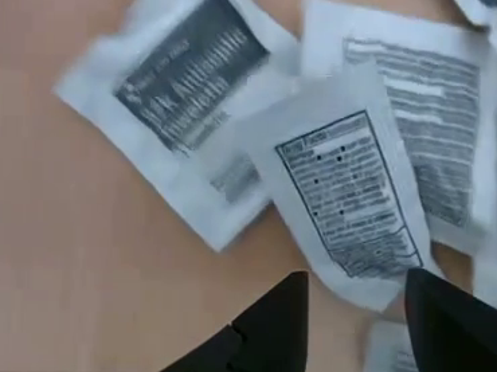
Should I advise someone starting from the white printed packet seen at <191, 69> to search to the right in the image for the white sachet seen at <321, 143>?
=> Yes
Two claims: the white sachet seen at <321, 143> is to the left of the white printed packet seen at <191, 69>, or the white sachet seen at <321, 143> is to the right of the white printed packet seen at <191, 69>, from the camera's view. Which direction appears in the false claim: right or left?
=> Left
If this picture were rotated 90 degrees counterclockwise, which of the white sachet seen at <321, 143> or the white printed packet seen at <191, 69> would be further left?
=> The white printed packet
